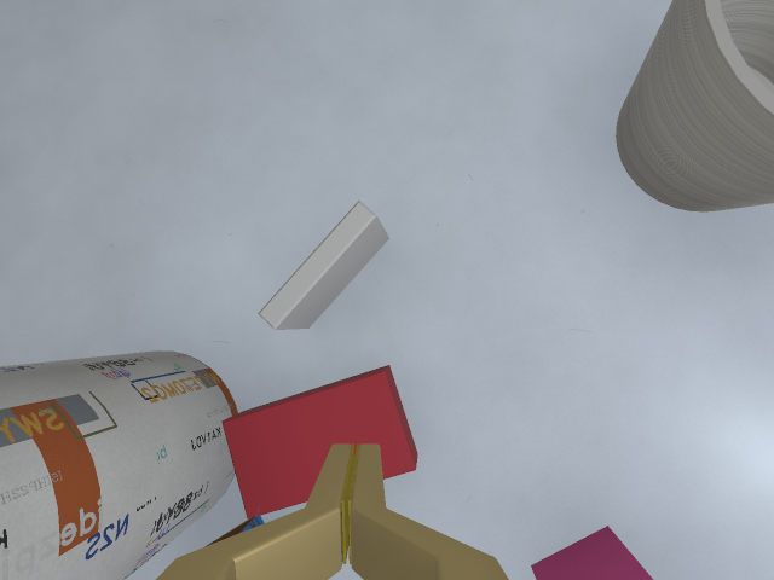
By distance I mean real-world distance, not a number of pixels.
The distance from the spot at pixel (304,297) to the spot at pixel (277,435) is 2 inches.
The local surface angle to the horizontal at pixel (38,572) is 90 degrees.
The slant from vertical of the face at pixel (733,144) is 10 degrees.
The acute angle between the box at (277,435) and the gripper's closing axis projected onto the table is 17 degrees.
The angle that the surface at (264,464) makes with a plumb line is 90 degrees.
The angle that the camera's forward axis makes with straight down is 8 degrees.
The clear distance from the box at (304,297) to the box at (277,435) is 1 inch.
